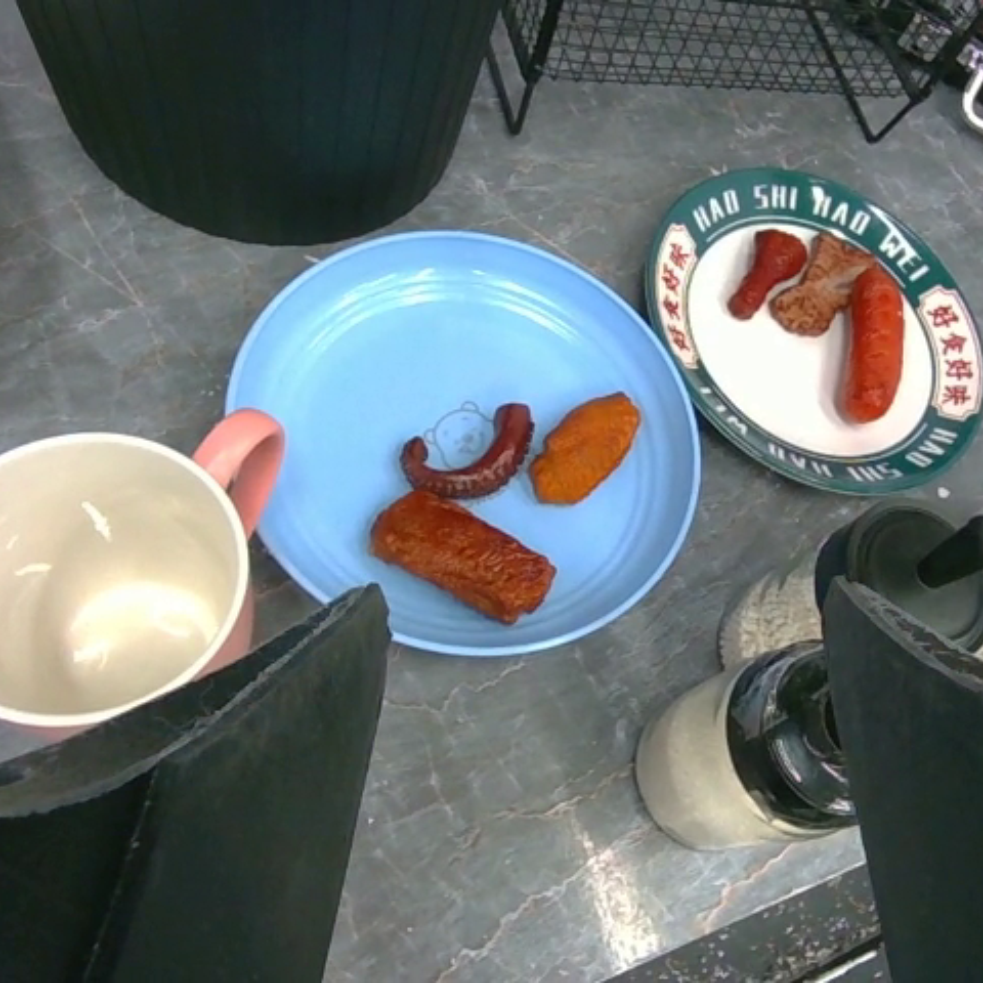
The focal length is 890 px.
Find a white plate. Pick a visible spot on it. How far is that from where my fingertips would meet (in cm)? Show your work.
Where the fingertips would meet: pixel (606, 605), depth ≈ 14.9 cm
White plate: pixel (771, 392), depth ≈ 45.7 cm
Ahead = object depth - fingertip depth = 45.7 - 14.9 = 30.8 cm
Right of the fingertips ≈ 8.0 cm
Down from the fingertips ≈ -7.2 cm
Total distance = √(ahead² + right² + down²) = √(30.8² + 8.0² + (-7.2)²) = 32.6 cm
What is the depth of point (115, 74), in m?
0.327
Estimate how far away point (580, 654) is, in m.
0.376
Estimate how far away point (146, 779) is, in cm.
7.3
